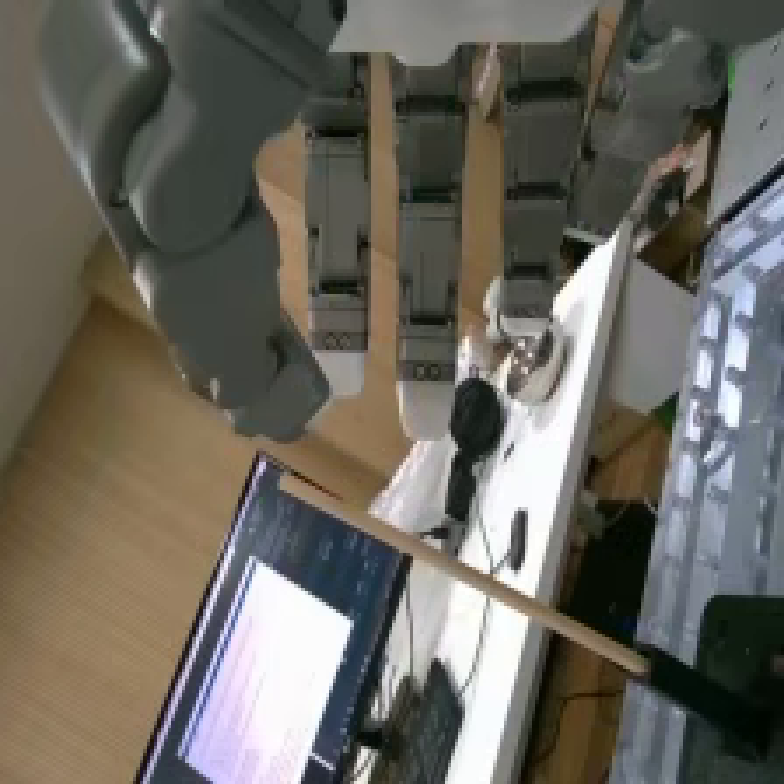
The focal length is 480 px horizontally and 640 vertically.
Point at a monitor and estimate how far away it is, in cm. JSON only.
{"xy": [278, 673], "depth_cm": 82.4}
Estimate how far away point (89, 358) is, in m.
2.496
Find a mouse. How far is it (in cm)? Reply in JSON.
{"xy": [519, 544], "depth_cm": 59.6}
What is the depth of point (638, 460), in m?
1.807
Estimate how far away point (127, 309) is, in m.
2.388
